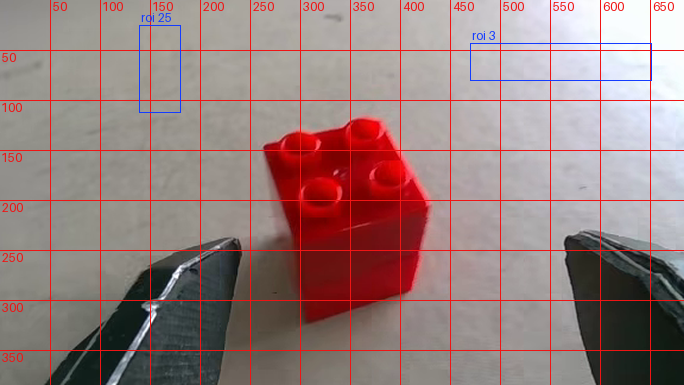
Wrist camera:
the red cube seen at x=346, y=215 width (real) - 3.1 cm
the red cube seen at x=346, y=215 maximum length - 4.6 cm
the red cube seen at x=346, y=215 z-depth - 10.0 cm
